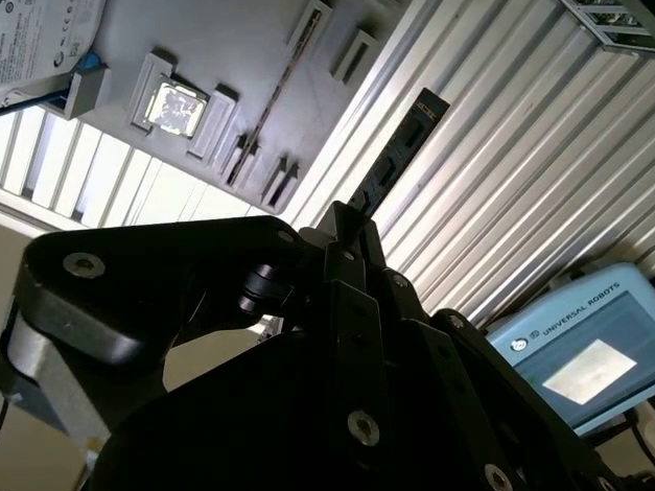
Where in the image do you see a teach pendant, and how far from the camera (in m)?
(580, 356), 0.419 m

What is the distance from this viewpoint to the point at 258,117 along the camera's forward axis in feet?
1.011

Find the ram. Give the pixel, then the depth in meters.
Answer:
(400, 147), 0.138 meters

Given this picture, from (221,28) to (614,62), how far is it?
0.944ft

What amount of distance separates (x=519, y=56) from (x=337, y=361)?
311mm

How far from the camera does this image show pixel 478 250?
1.270ft

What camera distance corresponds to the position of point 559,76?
0.309 m

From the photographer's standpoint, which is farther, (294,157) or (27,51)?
(294,157)

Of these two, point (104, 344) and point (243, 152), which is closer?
point (104, 344)

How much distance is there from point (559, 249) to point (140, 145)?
1.249 ft

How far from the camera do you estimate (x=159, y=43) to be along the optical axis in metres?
0.279

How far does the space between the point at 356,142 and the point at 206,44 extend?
129 millimetres

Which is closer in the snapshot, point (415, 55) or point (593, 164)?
point (415, 55)

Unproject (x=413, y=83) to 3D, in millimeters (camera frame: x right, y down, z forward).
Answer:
(64, -121, 307)

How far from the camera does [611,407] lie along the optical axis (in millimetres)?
468

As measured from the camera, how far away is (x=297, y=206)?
1.163ft

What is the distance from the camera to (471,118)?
32.3 cm

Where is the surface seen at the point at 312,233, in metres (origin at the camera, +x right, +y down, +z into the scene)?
(-0.005, -0.004, 0.129)

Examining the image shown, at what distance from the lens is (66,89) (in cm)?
26.8
